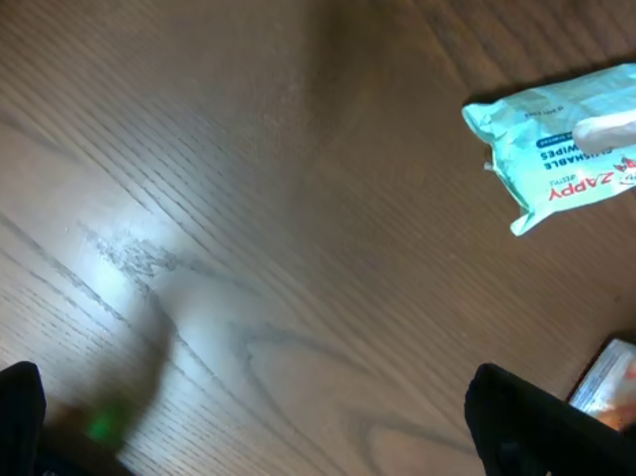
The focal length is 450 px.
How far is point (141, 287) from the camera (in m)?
0.30
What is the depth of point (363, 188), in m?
0.28
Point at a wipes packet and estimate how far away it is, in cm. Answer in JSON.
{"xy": [586, 134], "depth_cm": 23.9}
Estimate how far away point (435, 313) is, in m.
0.31
